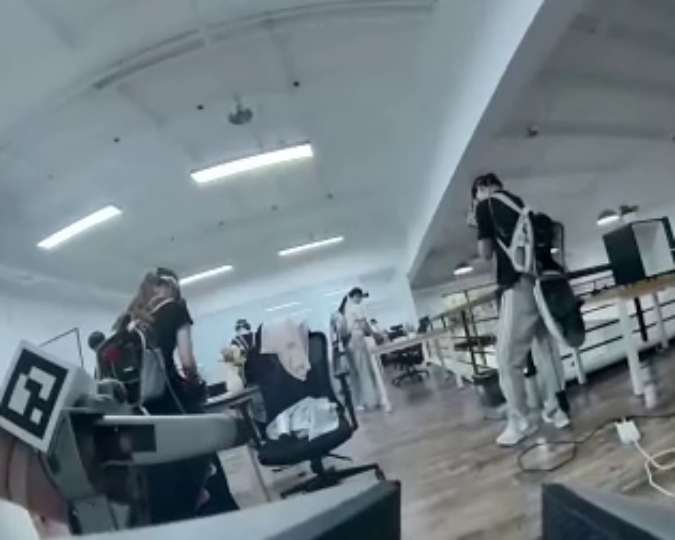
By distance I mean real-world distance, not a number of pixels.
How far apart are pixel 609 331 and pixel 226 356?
3583 mm

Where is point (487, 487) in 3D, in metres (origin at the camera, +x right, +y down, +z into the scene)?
(0.662, 1.071, 1.237)

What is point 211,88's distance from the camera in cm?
352.3

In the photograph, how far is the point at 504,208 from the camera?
1.762 metres

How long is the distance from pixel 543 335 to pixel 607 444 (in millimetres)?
784

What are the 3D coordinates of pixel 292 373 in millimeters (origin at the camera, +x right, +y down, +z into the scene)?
(-312, 656, 2116)

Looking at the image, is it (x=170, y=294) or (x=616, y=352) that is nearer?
(x=170, y=294)

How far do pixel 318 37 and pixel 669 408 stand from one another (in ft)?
13.851

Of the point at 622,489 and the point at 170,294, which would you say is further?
the point at 170,294

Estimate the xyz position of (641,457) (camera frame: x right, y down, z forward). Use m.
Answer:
(1.288, 0.830, 0.837)

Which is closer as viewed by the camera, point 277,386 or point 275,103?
point 277,386

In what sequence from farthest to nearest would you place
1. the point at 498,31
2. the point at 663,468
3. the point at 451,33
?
the point at 451,33, the point at 498,31, the point at 663,468

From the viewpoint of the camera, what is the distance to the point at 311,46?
3.153 meters

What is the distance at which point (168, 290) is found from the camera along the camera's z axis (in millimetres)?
1845

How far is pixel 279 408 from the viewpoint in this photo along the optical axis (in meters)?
2.064

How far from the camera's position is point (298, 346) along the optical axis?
2160mm

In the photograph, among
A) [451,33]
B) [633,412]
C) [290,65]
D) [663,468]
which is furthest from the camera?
[290,65]

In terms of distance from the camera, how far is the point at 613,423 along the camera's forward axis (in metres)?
1.255

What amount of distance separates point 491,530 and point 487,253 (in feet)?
4.966

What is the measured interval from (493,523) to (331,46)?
4028 millimetres

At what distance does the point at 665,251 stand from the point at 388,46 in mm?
3353

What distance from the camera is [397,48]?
319.7 centimetres

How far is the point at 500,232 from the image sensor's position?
174.8 cm
